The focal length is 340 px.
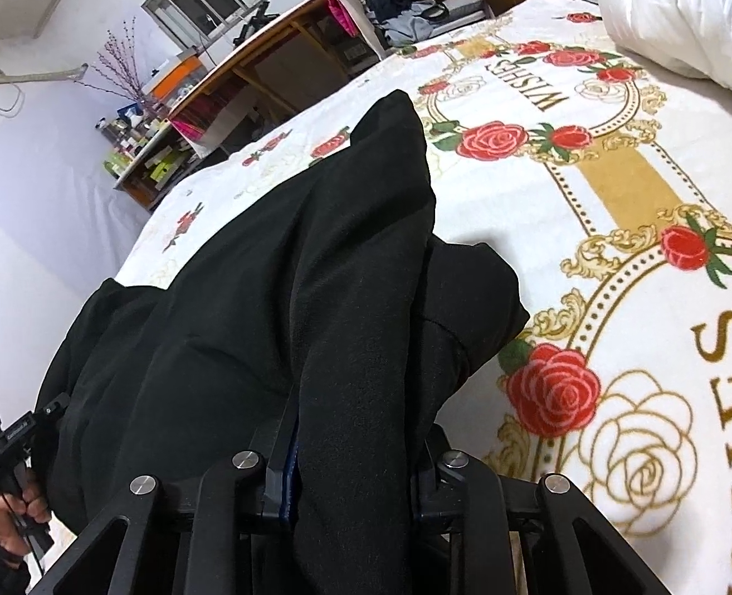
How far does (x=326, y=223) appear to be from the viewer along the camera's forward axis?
0.13 metres

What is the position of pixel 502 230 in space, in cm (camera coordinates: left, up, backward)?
(-12.4, 6.1, -29.0)

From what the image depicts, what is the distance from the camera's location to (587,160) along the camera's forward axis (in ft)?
0.92

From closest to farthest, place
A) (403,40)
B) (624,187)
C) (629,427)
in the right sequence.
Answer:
(629,427), (624,187), (403,40)

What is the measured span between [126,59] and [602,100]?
2.21 meters

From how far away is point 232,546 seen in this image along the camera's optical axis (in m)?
0.05

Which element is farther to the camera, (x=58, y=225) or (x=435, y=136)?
(x=58, y=225)

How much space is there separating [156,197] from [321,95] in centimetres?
109.2

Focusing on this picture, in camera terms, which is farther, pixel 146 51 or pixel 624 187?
pixel 146 51

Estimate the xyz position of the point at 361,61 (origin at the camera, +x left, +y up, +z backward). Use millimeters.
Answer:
(5, 1010, -1217)

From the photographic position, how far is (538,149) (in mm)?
322

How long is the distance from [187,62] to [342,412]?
6.580ft

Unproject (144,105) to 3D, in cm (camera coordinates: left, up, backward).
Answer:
(127.5, 114.6, -145.8)

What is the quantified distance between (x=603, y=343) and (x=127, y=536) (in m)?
0.26

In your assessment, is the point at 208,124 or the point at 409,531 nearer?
the point at 409,531

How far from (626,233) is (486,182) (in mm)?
161

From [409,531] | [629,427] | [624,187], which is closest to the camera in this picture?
[409,531]

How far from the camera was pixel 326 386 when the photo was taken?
0.09 meters

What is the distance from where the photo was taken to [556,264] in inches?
9.63

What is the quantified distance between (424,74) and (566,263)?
622 millimetres

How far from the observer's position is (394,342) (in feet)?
0.32

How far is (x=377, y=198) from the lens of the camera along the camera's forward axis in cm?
13.1

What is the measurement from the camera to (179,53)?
4.220 ft
